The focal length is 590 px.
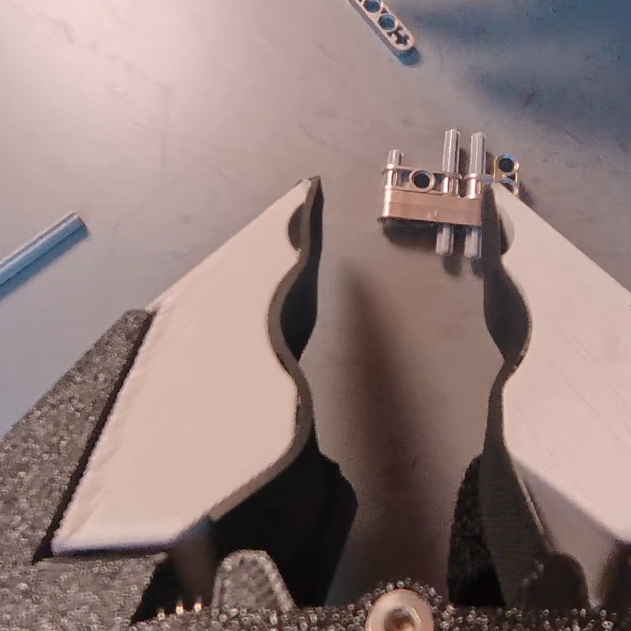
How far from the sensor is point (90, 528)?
71 mm

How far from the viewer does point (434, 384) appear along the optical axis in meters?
0.16

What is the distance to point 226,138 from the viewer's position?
0.18 meters

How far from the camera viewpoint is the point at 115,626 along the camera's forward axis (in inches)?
2.48

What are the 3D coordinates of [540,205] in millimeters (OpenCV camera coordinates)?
(68, -34, 164)

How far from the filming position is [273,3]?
0.611 feet

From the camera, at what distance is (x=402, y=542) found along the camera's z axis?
0.15 m

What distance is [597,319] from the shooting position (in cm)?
8.8

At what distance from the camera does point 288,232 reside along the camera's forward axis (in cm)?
11.8

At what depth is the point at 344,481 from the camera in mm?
152
